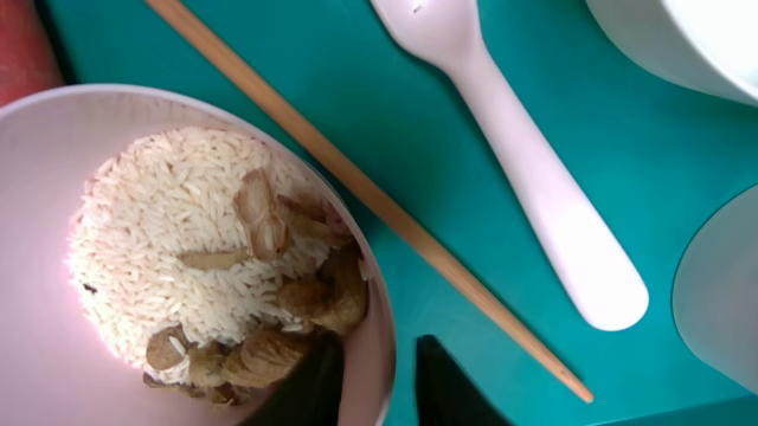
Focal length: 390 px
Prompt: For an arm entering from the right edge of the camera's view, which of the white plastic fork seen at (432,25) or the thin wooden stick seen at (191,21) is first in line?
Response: the white plastic fork

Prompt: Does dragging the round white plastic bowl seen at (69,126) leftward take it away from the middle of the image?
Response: yes

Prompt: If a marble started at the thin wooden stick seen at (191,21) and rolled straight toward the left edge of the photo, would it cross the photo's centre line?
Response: no

